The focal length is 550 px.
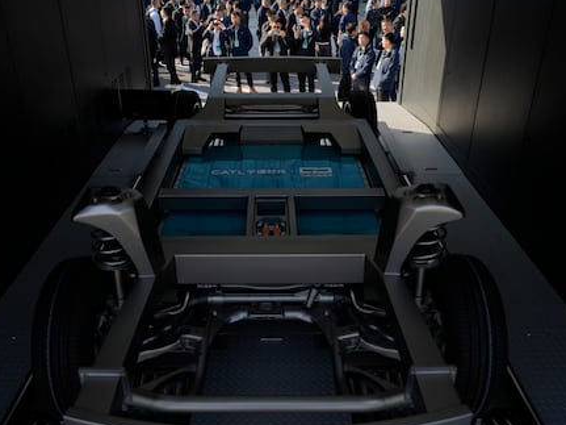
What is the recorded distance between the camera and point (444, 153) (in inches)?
239

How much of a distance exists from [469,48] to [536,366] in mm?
3723

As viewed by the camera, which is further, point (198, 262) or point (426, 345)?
point (198, 262)

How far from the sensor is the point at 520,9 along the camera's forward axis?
4.46m

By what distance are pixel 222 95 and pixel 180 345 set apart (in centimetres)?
296

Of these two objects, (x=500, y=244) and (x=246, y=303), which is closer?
(x=246, y=303)

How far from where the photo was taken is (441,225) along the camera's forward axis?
2.56 meters

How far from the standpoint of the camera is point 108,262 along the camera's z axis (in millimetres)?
2382

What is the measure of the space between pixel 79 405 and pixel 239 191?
168 centimetres

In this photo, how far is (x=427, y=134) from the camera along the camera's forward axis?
6687 millimetres

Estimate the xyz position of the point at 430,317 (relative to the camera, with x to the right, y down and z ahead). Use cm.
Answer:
(68, 49, 256)

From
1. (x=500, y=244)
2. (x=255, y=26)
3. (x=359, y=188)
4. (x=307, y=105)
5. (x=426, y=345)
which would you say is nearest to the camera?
(x=426, y=345)

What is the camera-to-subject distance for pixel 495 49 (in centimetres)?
493

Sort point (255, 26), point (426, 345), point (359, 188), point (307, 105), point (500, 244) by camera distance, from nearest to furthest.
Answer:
1. point (426, 345)
2. point (359, 188)
3. point (500, 244)
4. point (307, 105)
5. point (255, 26)

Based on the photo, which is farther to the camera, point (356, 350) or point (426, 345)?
point (356, 350)

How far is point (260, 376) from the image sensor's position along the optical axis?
2771mm

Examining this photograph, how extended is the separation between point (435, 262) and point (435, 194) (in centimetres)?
32

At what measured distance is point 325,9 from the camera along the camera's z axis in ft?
36.9

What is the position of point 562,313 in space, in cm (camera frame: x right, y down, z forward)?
(170, 62, 338)

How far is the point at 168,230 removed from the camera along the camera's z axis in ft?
10.2

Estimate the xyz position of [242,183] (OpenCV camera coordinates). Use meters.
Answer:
(-0.27, -0.19, 3.67)

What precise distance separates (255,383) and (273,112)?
3073 mm

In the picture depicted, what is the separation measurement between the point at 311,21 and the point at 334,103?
5563mm
